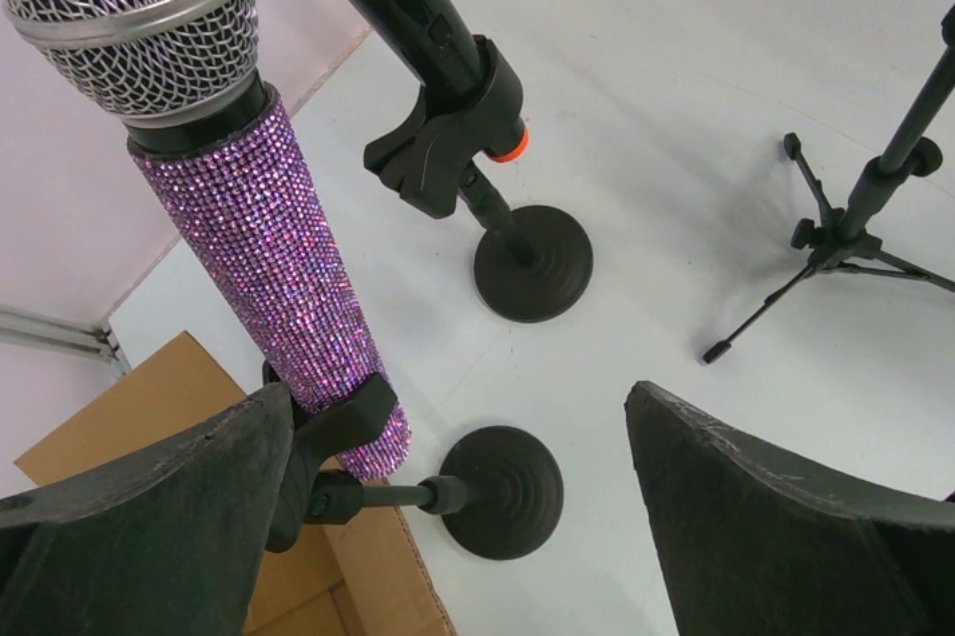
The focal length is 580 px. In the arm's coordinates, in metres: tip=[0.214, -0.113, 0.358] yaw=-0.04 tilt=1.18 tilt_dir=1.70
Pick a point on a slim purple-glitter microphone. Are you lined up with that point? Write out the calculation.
Slim purple-glitter microphone: at (154, 55)
Spot straight below the gripper: (627, 456)
Offset right in the picture ≈ -0.037 m
Offset up in the picture ≈ 0.062 m
Picture right, in the arm's axes = (cos(yaw), sin(yaw)) = (cos(-0.04), sin(-0.04)) = (0.999, -0.040)
Picture up, in the arm's axes = (-sin(yaw), cos(yaw)) = (0.040, 0.999)
Move = offset right · picture right + offset up · picture up = -0.037 · (0.999, -0.040) + 0.062 · (0.040, 0.999) = (-0.034, 0.063) m
Goal = tip + move = (0.214, -0.113) + (-0.034, 0.063) = (0.180, -0.050) m
Distance to move = √((-0.034)² + 0.063²) = 0.072 m
Lined up (within 0.02 m)? 0.072 ≥ 0.02, so no
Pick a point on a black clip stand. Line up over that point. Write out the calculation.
Black clip stand: at (911, 148)
Spot straight below the gripper: (627, 456)
Offset right in the picture ≈ 0.169 m
Offset up in the picture ≈ 0.135 m
Picture right, in the arm's axes = (cos(yaw), sin(yaw)) = (cos(-0.04), sin(-0.04)) = (0.999, -0.040)
Picture up, in the arm's axes = (-sin(yaw), cos(yaw)) = (0.040, 0.999)
Move = offset right · picture right + offset up · picture up = 0.169 · (0.999, -0.040) + 0.135 · (0.040, 0.999) = (0.174, 0.128) m
Goal = tip + move = (0.214, -0.113) + (0.174, 0.128) = (0.388, 0.015) m
Distance to move = √(0.174² + 0.128²) = 0.216 m
Lined up before moving (within 0.02 m)? 0.216 ≥ 0.02, so no
